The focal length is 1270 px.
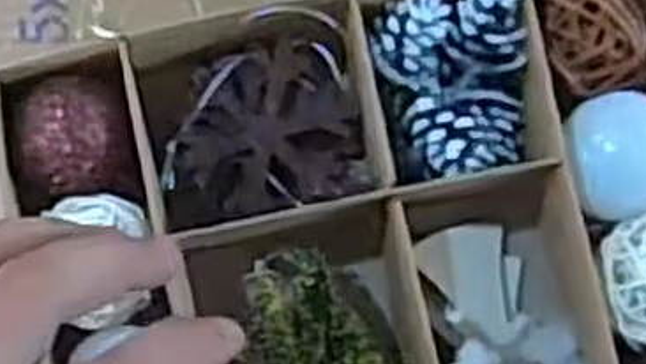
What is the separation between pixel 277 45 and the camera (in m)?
0.40

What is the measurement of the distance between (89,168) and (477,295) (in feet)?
0.42

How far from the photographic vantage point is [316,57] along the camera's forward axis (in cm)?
40.3

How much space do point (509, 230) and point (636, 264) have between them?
0.154 ft

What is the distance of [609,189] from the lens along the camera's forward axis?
0.40 metres

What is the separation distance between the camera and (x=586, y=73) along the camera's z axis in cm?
40.0

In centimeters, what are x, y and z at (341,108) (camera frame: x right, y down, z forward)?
(0.5, -2.3, 40.3)

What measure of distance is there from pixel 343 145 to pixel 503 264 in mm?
64

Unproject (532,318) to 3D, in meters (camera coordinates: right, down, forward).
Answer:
(0.065, 0.043, 0.406)

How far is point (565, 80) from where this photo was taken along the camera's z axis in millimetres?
400

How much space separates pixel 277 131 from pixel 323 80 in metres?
0.02

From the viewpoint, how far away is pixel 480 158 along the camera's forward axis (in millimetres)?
389

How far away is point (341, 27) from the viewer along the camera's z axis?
391 mm

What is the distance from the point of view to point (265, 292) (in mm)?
385

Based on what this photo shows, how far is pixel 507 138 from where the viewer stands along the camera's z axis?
0.40 meters

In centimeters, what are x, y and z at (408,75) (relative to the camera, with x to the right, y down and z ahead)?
(2.5, -3.2, 39.1)
